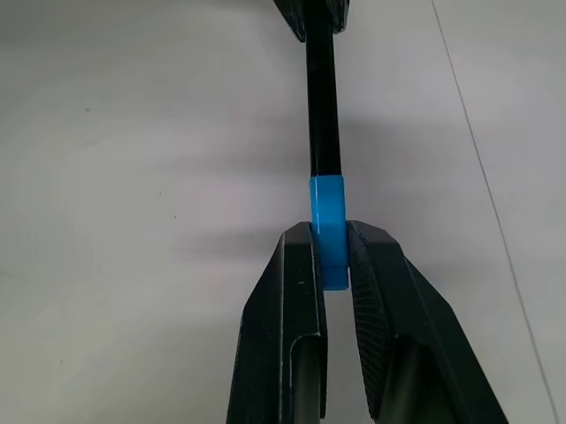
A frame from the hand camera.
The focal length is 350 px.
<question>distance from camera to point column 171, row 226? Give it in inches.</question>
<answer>7.1 inches.</answer>
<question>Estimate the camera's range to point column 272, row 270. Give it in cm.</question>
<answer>7.3 centimetres.</answer>
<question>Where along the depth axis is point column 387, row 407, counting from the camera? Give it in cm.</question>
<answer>6.7 centimetres.</answer>
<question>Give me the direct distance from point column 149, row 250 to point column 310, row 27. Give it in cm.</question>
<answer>12.4 centimetres.</answer>
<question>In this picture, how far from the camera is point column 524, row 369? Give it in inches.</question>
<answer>8.6 inches.</answer>
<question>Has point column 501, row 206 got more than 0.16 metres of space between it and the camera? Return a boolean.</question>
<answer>True</answer>
